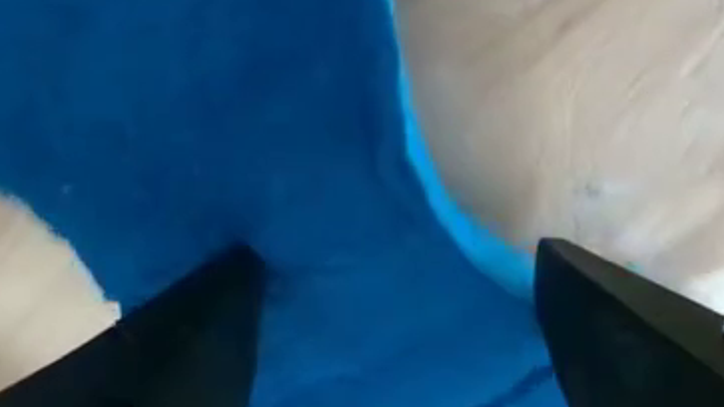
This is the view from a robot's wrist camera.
- gripper lateral delta to the blue sponge seen at column 192, row 162: 3.4 cm left
